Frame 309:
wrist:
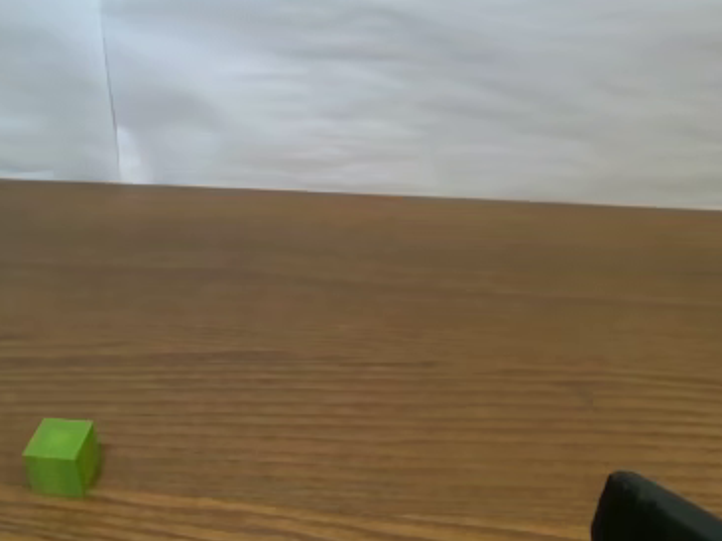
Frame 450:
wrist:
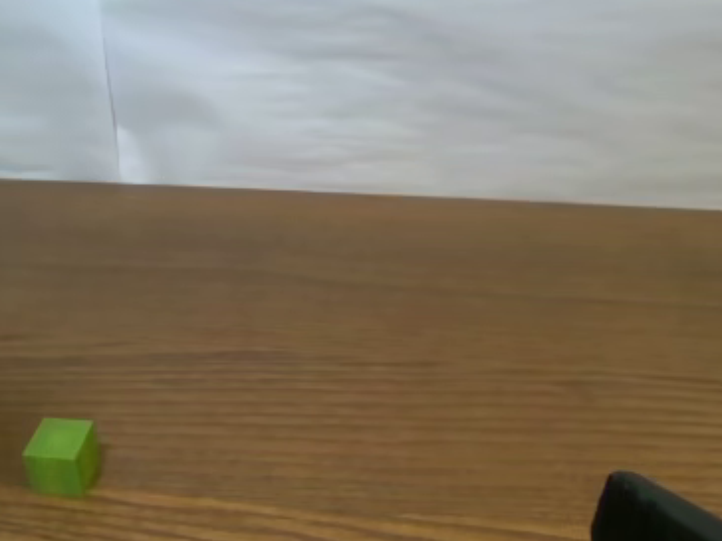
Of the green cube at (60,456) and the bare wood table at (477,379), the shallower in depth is the green cube.
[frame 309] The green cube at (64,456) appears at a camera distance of 31 cm.
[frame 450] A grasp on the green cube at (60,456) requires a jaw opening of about 4 cm.
